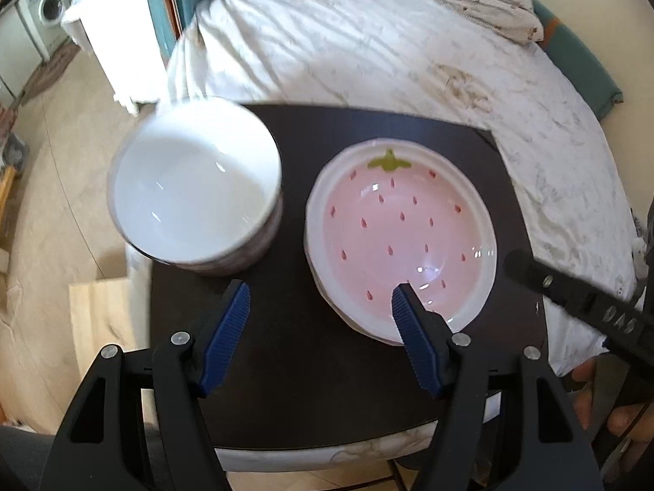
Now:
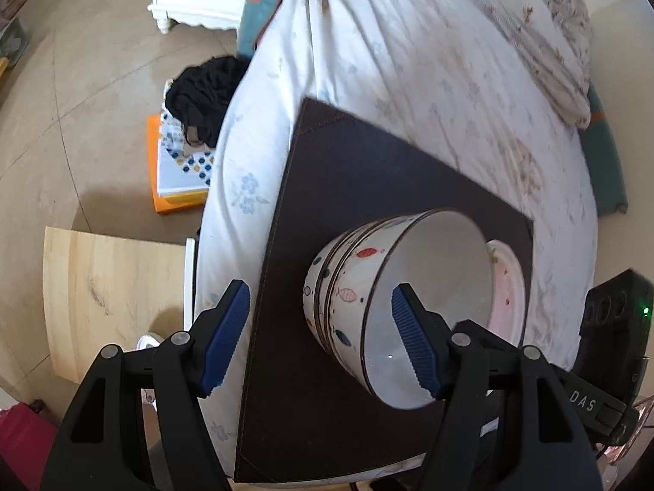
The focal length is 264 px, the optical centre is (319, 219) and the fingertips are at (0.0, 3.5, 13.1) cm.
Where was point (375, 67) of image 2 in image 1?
[242, 64]
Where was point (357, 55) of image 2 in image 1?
[225, 62]
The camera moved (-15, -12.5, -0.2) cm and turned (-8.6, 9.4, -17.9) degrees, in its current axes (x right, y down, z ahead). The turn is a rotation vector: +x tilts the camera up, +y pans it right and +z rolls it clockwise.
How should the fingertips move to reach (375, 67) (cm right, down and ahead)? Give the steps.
In image 1: (242, 64)
Lens distortion: too large to triangulate
Depth by eye: about 26.9 cm
Right of the camera: about 6.6 cm
Down from the camera: about -17.9 cm
Offset = (right, down, depth) - fingertips = (6.6, -17.9, 26.9) - (0.0, 3.5, 13.1) = (6.6, -21.4, 13.8) cm
If I closed now, would that point be between the fingertips? no
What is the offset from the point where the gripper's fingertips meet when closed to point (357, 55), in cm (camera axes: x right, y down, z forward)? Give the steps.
In image 1: (225, 62)
Lens distortion: too large to triangulate
Depth by eye: about 26.6 cm
Right of the camera: about 4.4 cm
Down from the camera: about -19.3 cm
Offset = (right, down, depth) - fingertips = (4.4, -19.3, 26.6) - (0.0, 3.5, 13.1) = (4.4, -22.8, 13.5) cm
If I closed now, would that point be between the fingertips? no
